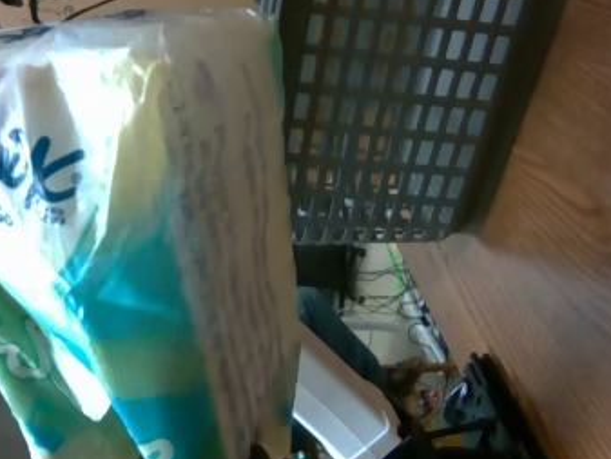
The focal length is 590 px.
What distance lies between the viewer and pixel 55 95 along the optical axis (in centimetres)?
5.8

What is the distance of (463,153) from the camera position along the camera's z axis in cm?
64.9

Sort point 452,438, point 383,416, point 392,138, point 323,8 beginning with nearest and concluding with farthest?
point 383,416 → point 323,8 → point 452,438 → point 392,138

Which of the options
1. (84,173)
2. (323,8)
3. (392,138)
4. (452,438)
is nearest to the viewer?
(84,173)

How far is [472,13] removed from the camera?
58.1 cm

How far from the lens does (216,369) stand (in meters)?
0.071

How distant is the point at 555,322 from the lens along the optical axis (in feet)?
1.776

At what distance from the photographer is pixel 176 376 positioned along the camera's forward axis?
68 millimetres

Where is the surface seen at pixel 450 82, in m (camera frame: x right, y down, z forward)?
(0.139, -0.143, 0.609)

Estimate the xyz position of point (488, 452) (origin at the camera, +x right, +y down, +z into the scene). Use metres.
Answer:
(0.161, 0.199, 0.540)

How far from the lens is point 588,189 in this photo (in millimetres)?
526

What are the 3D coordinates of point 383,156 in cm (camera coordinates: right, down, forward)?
(7.8, -7.4, 63.0)

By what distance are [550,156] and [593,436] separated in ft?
0.826

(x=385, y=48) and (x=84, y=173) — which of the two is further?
(x=385, y=48)

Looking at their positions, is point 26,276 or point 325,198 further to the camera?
point 325,198

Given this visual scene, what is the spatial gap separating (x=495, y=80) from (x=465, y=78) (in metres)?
0.033

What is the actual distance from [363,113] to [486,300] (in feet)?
0.797

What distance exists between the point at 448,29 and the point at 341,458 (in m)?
0.401

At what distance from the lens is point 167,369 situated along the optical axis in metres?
0.067

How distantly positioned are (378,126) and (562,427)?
0.318 meters

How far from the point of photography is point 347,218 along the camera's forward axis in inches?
25.70

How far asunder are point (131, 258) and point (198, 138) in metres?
0.015

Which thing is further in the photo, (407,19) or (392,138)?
(392,138)
